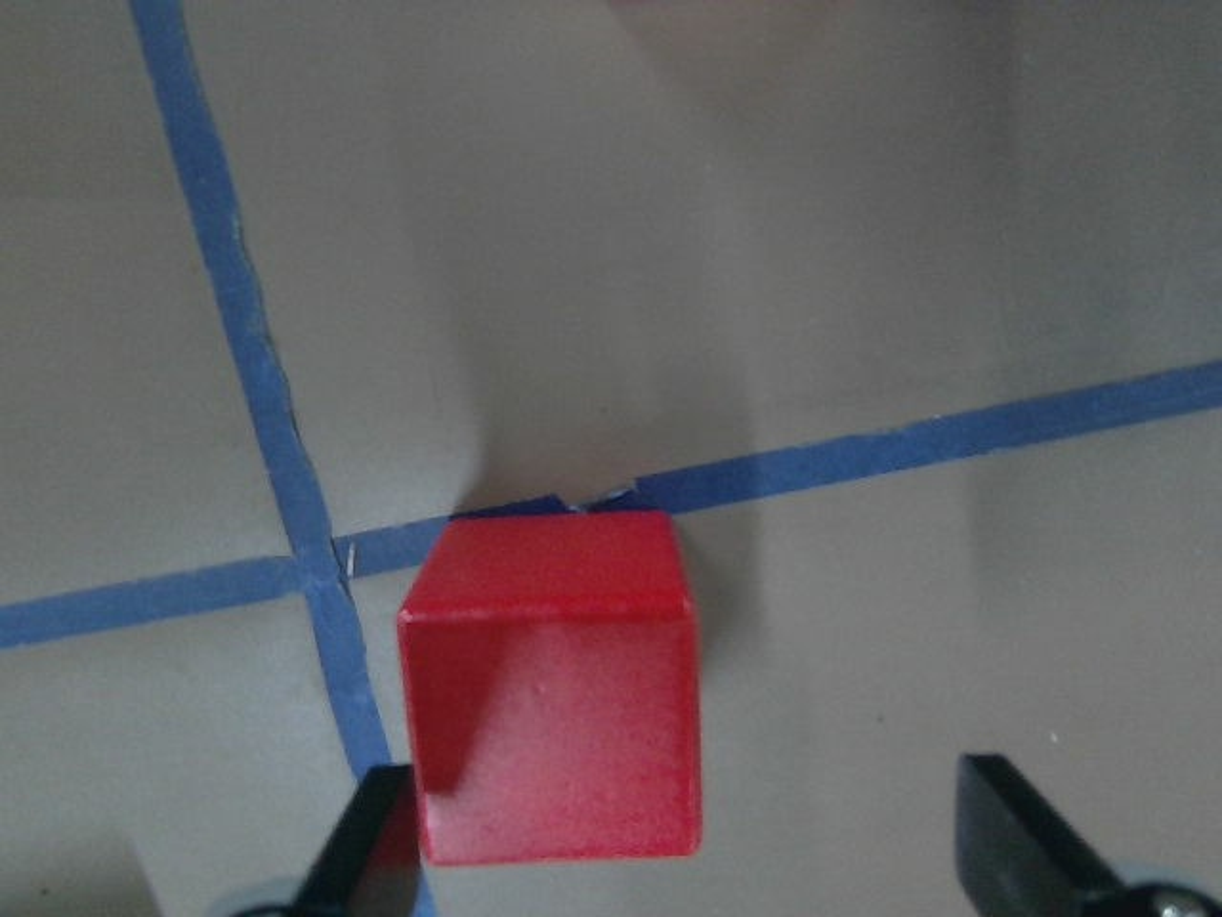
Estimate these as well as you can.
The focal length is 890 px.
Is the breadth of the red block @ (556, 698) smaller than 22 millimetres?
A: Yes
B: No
B
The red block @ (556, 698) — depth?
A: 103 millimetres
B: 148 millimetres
B
